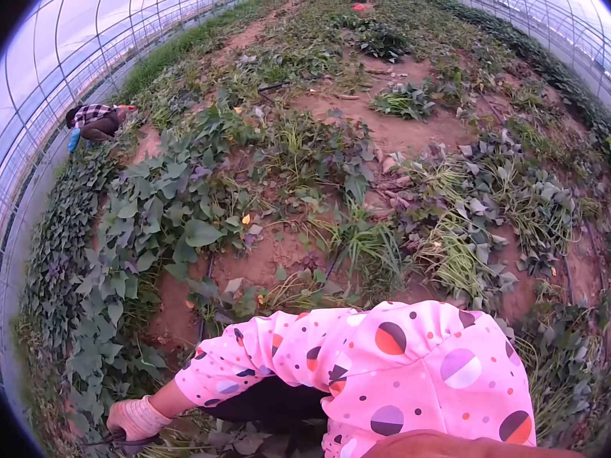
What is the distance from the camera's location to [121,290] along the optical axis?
578 mm

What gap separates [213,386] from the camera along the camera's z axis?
25.8 cm

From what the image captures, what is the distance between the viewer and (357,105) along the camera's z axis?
4.635 ft

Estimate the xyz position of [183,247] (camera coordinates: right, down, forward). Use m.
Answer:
(-0.445, 0.066, 0.771)

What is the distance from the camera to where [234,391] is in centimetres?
27.2

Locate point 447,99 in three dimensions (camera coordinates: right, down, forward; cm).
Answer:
(99.1, -92.9, 125.6)

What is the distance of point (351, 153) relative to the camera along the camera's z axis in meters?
0.927

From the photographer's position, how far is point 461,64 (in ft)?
4.956

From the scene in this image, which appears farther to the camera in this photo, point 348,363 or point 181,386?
point 181,386

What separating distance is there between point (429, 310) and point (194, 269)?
0.946m

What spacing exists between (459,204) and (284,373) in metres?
1.004

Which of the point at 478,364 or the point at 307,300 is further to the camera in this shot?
the point at 307,300

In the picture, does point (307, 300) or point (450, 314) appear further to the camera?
point (307, 300)

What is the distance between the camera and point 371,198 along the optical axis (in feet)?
3.417

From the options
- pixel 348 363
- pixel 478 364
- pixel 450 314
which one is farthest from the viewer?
pixel 348 363

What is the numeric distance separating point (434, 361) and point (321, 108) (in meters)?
1.489

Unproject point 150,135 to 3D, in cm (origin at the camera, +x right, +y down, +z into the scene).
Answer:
(-146.5, -86.4, 171.9)

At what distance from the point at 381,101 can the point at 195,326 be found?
161.3 centimetres

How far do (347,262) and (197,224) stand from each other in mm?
550

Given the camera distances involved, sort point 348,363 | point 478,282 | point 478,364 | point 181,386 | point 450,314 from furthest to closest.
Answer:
1. point 478,282
2. point 181,386
3. point 348,363
4. point 450,314
5. point 478,364

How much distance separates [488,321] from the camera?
0.467 ft

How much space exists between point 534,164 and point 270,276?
1.523m

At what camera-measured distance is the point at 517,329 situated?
567 mm
